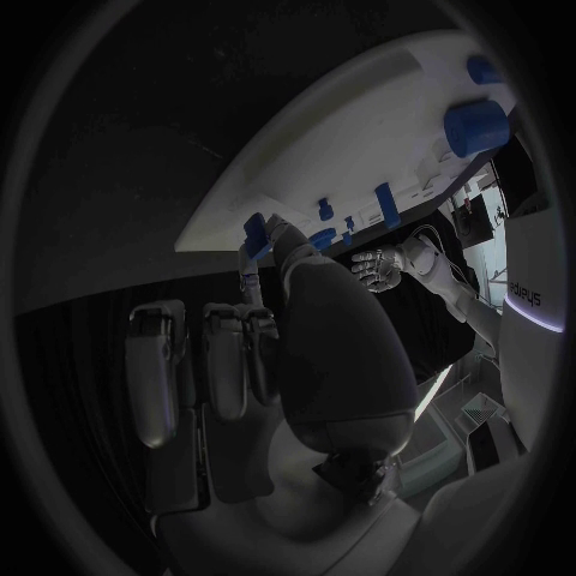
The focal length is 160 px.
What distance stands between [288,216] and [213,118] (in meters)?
0.13

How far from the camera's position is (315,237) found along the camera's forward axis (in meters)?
0.28

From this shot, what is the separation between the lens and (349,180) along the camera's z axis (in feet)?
0.39

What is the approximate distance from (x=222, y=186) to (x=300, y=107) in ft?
0.22

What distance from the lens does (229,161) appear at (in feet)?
0.30

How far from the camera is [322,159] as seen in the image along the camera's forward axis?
8.7 cm

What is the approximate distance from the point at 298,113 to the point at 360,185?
0.09 metres

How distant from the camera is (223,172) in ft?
0.32

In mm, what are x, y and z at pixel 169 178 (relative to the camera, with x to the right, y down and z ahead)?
(-74, -57, 80)

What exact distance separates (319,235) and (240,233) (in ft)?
0.51

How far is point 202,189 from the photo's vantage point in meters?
0.10

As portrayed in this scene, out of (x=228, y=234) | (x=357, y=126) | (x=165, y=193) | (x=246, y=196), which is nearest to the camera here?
(x=357, y=126)

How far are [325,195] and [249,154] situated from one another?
2.96 inches

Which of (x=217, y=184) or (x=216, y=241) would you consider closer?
(x=217, y=184)

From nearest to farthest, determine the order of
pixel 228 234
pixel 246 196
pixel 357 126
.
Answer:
pixel 357 126
pixel 246 196
pixel 228 234

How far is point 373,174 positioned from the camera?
11.8 centimetres

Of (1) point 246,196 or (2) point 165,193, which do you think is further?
(1) point 246,196

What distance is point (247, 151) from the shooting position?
0.09 m

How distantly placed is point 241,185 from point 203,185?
0.03 meters

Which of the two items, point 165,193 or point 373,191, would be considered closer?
point 165,193

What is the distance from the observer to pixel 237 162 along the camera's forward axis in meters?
0.09

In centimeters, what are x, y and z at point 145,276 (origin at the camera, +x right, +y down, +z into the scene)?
(-19.3, -1.2, 17.7)

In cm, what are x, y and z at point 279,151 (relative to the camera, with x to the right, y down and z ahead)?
(-0.3, -5.9, 7.6)
